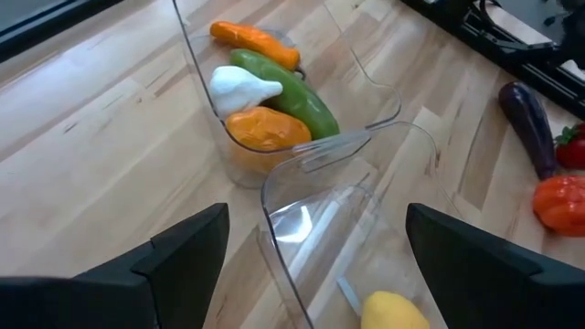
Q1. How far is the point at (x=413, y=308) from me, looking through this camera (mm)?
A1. The depth of the point at (x=413, y=308) is 259 millimetres.

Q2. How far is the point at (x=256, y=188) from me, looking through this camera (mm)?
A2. The depth of the point at (x=256, y=188) is 319 millimetres.

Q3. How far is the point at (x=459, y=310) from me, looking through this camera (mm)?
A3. The depth of the point at (x=459, y=310) is 79 millimetres.

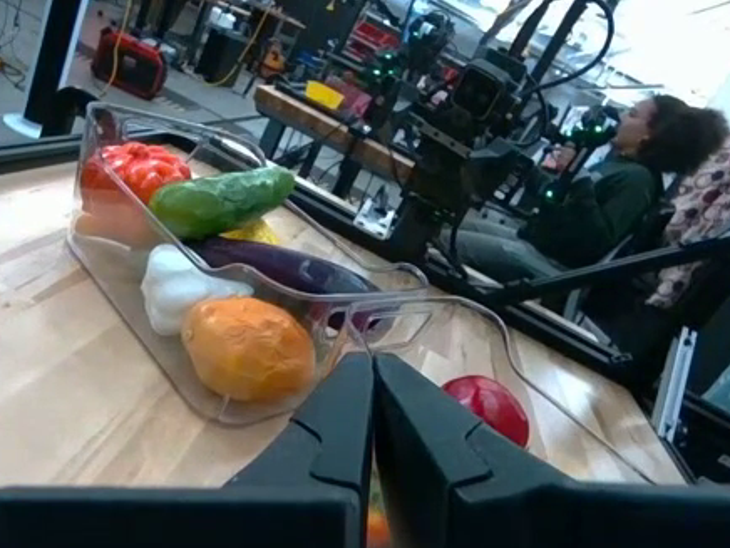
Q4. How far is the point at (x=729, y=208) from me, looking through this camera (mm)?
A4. The depth of the point at (x=729, y=208) is 3772 millimetres.

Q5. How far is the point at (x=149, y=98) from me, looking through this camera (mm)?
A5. The depth of the point at (x=149, y=98) is 4099 millimetres.

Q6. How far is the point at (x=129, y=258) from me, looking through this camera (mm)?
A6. The depth of the point at (x=129, y=258) is 394 millimetres.

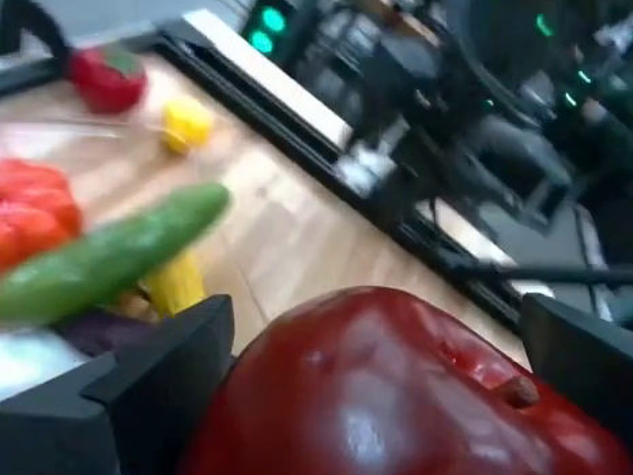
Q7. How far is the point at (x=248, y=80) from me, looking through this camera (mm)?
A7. The depth of the point at (x=248, y=80) is 624 millimetres.

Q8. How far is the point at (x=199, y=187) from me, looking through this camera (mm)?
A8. The depth of the point at (x=199, y=187) is 326 millimetres.

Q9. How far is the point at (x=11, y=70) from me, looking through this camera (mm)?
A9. The depth of the point at (x=11, y=70) is 424 millimetres.

